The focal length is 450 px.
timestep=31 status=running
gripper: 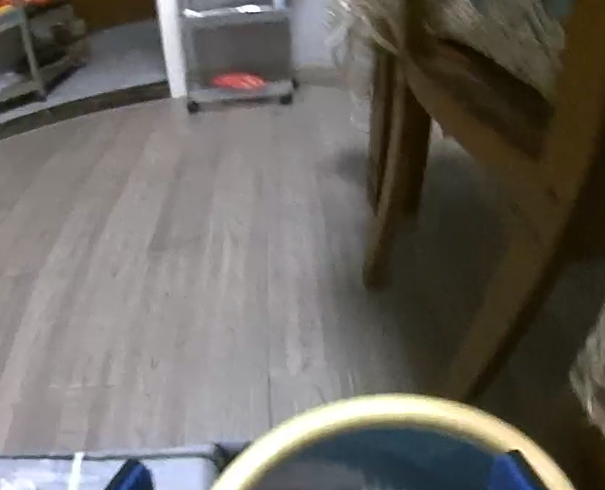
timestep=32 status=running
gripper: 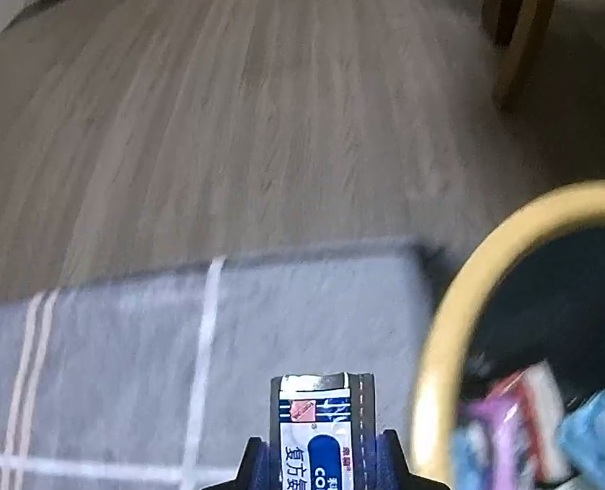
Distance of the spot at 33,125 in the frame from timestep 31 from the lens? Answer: 62.0 in
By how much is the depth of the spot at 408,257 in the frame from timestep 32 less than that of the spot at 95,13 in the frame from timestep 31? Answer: 100.8 in
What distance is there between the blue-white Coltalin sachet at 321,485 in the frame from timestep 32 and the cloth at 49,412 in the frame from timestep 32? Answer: 7.6 in
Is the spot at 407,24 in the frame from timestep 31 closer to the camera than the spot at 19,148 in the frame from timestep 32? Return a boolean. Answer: True
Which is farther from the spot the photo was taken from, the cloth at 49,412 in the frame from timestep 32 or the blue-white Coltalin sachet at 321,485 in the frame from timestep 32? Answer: The cloth
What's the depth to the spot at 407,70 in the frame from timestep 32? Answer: 27.2 in
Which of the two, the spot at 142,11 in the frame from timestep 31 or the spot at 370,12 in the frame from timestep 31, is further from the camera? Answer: The spot at 142,11 in the frame from timestep 31
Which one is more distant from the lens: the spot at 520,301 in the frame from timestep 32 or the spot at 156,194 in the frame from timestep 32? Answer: The spot at 156,194 in the frame from timestep 32
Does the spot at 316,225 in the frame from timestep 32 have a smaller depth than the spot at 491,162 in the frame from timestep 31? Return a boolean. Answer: False
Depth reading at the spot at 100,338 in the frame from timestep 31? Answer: 26.4 in
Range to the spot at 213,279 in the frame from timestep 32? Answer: 9.5 in
